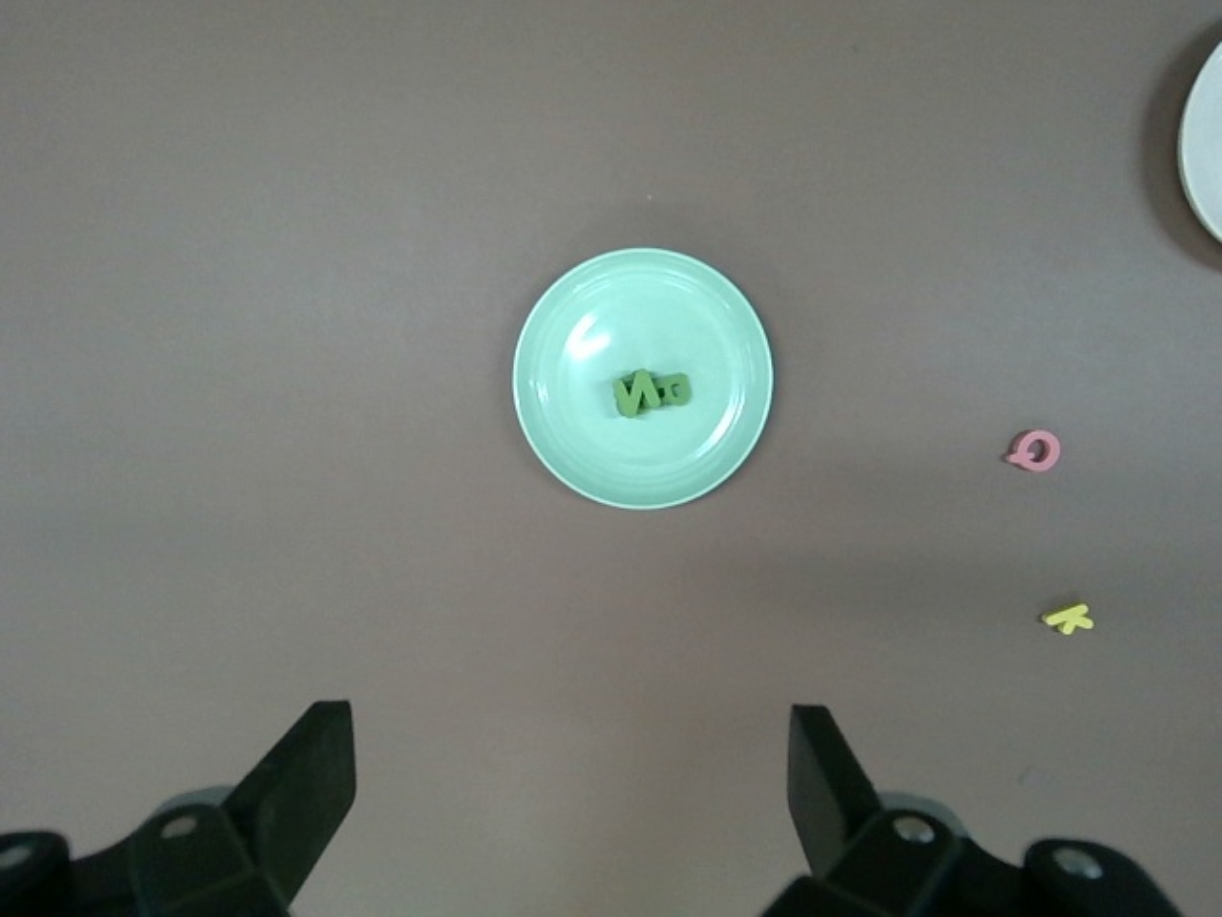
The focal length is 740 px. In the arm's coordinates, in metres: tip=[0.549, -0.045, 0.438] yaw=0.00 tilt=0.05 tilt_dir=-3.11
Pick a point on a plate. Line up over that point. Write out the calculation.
Plate: pixel (638, 444)
Going straight down, the gripper lands at: (631, 496)
Offset right in the picture: about 0.006 m
Offset up in the picture: about 0.041 m
Picture right, in the arm's axes = (cos(yaw), sin(yaw)) = (cos(0.00), sin(0.00)) = (1.000, 0.000)
Picture up, in the arm's axes = (-sin(yaw), cos(yaw)) = (0.000, 1.000)
Move = offset right * picture right + offset up * picture up = 0.006 * (1.000, 0.000) + 0.041 * (0.000, 1.000) = (0.006, 0.041) m
Target = tip + move = (0.549, -0.045) + (0.006, 0.041) = (0.555, -0.004) m
Length of the move = sqrt(0.006^2 + 0.041^2) = 0.041 m
Already lined up (within 0.02 m)? 0.041 >= 0.02, so no
